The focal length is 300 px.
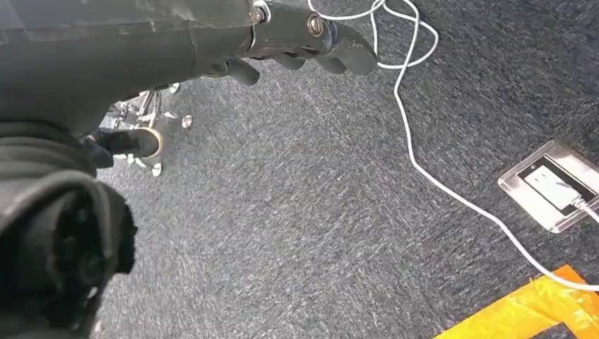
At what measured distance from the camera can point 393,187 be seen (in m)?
0.611

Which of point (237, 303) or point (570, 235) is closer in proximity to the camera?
point (570, 235)

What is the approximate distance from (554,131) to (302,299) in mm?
565

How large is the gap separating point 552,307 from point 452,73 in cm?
43.8

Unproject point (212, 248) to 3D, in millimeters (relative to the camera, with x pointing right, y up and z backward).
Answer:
(-258, -215, -841)

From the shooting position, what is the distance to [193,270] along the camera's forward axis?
2.825 ft

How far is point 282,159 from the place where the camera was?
784 millimetres

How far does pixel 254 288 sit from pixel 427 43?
68.8 cm

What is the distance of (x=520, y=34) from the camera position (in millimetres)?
559

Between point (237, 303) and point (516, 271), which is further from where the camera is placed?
point (237, 303)

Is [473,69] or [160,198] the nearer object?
[473,69]

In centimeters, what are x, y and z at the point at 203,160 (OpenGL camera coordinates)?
(-32.1, 3.3, -95.6)

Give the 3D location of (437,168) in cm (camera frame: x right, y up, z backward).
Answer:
(25.2, 0.5, -57.3)

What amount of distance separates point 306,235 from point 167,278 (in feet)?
1.674

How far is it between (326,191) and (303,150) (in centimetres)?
13.0

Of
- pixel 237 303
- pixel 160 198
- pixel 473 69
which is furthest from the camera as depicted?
pixel 160 198

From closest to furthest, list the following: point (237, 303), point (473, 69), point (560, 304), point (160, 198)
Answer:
point (560, 304), point (473, 69), point (237, 303), point (160, 198)

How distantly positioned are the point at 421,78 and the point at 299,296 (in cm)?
54.1

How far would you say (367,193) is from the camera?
2.087ft

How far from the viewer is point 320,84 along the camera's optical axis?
0.784 meters

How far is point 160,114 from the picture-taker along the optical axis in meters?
1.161

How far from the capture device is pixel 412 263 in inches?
21.81

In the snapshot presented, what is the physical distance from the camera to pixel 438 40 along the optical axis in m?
0.642
